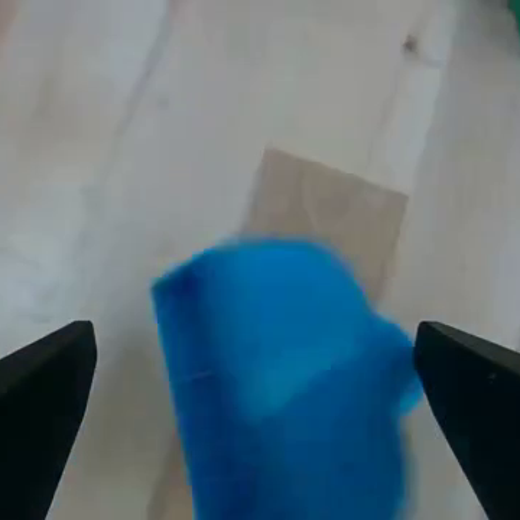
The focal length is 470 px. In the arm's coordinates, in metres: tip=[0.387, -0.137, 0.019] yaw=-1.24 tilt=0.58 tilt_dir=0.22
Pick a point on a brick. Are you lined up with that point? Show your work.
Brick: at (280, 367)
Going straight down, the gripper lands at: (261, 346)
Error right in the picture ≈ 0.004 m
Error up in the picture ≈ -0.004 m
Picture right, in the arm's axes = (cos(yaw), sin(yaw)) = (cos(-1.24), sin(-1.24)) = (0.325, -0.946)
Picture up, in the arm's axes = (-sin(yaw), cos(yaw)) = (0.946, 0.325)
Move = error right × picture right + error up × picture up = 0.004 × (0.325, -0.946) + (-0.004) × (0.946, 0.325) = (-0.002, -0.005) m
Goal = tip + move = (0.387, -0.137) + (-0.002, -0.005) = (0.385, -0.142) m
Distance to move = √((-0.002)² + (-0.005)²) = 0.005 m
Lined up (within 0.02 m)? 0.005 < 0.02, so yes
